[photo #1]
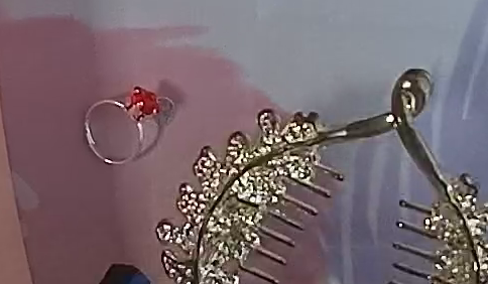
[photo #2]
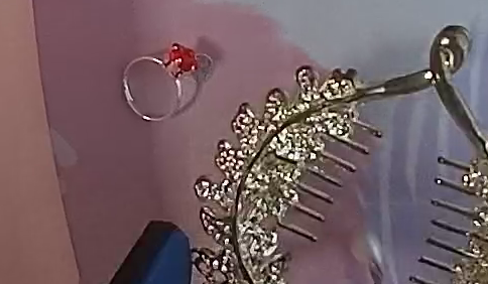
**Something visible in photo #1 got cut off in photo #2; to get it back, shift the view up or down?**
up

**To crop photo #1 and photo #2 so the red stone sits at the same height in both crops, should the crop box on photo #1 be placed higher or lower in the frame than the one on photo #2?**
lower

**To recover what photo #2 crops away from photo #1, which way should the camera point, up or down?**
up

